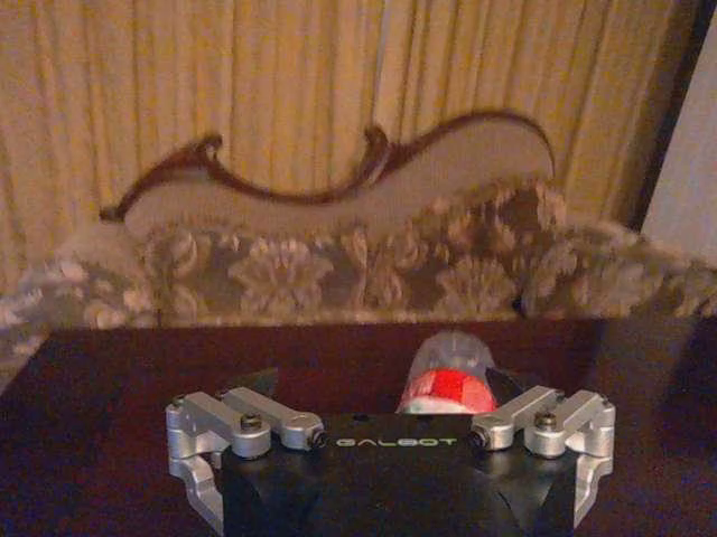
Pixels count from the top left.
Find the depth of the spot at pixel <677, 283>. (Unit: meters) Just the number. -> 1.080
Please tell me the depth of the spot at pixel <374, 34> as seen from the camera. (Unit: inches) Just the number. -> 75.6
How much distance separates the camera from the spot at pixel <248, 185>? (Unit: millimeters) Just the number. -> 1521
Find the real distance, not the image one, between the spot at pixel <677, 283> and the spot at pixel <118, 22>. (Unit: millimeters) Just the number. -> 2056
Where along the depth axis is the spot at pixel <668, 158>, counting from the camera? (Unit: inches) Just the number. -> 83.4
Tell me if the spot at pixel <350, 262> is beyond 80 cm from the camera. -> Yes
